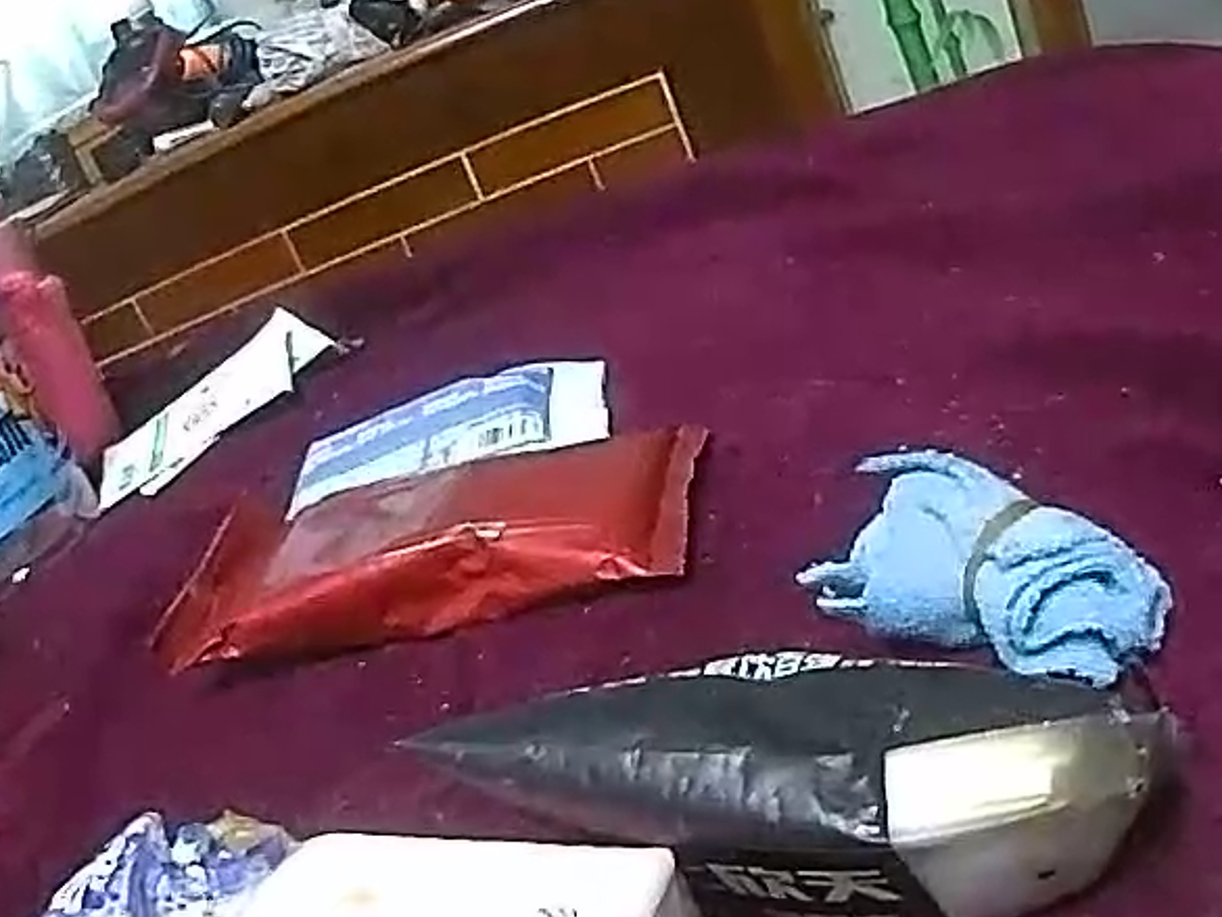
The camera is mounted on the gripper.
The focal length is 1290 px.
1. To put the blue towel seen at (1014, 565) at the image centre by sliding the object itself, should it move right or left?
Left
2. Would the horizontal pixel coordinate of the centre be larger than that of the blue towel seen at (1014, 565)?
No
